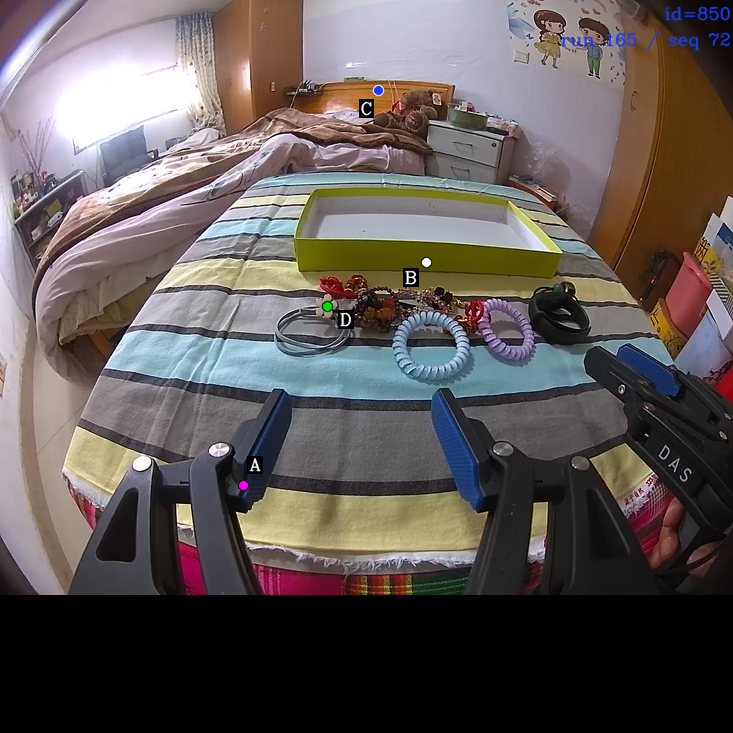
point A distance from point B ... 23.1 cm
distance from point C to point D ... 208.2 cm
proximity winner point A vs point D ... point A
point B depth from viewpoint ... 25.1 cm
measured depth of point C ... 150.0 cm
